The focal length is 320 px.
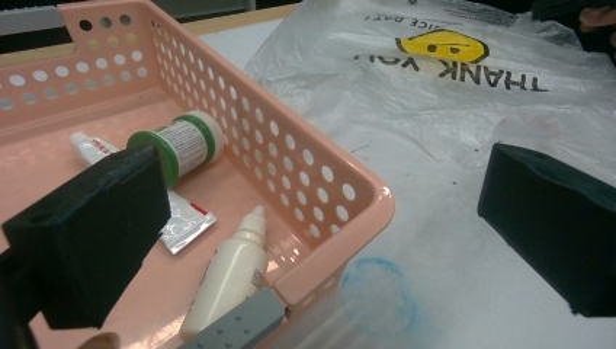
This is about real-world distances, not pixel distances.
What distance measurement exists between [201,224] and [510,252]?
211 mm

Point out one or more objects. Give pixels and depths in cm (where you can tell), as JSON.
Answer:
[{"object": "green-capped jar", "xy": [180, 146], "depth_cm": 20.2}, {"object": "tube", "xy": [175, 221]}, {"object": "white dropper bottle", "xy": [228, 279], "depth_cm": 15.5}]

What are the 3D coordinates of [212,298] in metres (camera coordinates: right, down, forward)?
(-0.045, 0.058, 0.148)

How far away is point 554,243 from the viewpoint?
66 mm

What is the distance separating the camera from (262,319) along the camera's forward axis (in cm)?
9.4

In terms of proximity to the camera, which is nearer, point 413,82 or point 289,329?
point 289,329

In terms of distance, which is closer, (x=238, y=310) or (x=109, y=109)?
(x=238, y=310)

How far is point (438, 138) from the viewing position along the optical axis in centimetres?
29.8

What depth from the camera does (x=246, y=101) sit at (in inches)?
7.72

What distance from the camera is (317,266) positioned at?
10.8 centimetres

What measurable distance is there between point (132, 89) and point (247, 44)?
165 millimetres

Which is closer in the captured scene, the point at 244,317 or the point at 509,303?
the point at 244,317

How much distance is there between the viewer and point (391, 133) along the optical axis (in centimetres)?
29.9

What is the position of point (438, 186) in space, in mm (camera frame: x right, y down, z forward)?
(105, 10, 256)

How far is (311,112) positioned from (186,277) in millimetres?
190

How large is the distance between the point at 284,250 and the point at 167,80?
0.201 m

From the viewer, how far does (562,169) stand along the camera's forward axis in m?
0.069

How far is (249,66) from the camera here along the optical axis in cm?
36.1
